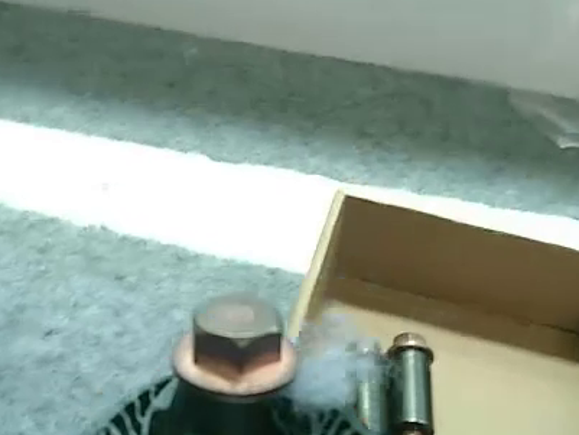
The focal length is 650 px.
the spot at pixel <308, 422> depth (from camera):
10.6 cm
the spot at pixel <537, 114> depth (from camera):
44.6 cm
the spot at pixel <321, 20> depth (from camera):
46.0 cm
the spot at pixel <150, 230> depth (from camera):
32.7 cm
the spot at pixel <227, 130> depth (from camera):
39.6 cm
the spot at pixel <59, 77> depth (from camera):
41.7 cm
